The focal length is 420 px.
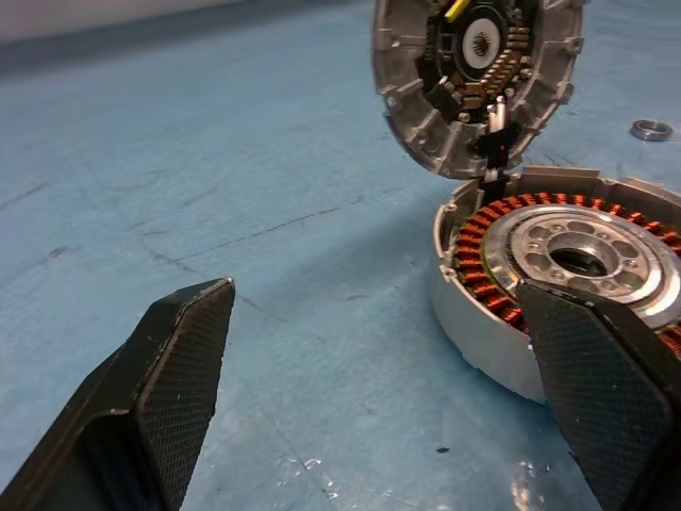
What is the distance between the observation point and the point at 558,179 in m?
0.160

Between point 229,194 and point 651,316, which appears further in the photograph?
point 229,194

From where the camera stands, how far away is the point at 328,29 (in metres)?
0.416

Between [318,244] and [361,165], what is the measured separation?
2.65 inches

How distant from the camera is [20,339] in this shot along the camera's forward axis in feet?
0.495

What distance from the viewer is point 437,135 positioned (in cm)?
14.1

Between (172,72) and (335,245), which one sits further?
(172,72)

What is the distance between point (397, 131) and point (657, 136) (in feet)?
0.651

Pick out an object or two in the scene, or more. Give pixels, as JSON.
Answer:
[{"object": "small metal ring", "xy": [651, 128]}]

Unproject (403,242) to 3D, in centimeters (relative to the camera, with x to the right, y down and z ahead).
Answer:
(2.8, -0.7, 18.3)

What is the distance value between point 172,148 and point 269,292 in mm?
143

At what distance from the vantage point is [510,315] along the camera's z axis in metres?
0.120

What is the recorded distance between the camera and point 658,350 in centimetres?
6.7

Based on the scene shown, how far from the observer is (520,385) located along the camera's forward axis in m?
0.117

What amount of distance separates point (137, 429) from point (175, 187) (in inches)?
7.24

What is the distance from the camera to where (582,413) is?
0.253 feet

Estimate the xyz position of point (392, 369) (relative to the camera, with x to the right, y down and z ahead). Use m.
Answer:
(0.017, 0.036, 0.137)

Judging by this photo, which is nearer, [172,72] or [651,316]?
[651,316]
